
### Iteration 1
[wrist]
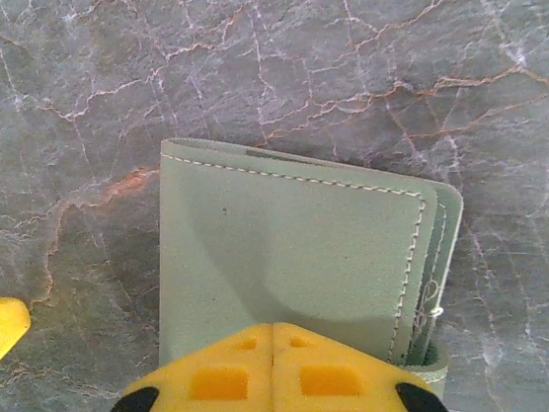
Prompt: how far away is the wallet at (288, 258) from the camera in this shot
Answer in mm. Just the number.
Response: 95


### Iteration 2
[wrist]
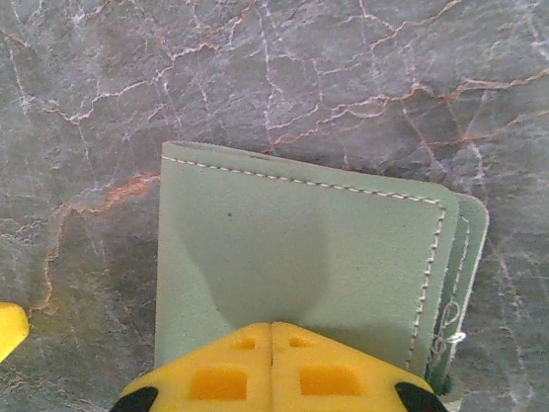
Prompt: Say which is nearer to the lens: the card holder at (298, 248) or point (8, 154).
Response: card holder at (298, 248)

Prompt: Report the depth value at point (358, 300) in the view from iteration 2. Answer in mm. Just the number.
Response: 86

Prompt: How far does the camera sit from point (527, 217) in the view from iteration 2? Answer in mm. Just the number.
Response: 83

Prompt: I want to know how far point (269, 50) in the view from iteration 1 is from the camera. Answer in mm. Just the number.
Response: 104

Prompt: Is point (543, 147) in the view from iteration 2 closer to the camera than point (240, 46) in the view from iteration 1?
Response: Yes.

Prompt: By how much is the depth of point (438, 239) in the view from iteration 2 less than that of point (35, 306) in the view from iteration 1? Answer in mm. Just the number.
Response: 83

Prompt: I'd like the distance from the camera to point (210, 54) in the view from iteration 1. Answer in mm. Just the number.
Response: 110

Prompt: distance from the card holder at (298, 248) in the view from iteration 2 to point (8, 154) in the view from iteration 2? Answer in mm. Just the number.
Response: 126

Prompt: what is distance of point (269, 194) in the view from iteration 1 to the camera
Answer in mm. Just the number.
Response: 93

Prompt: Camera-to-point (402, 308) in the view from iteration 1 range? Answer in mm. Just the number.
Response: 91

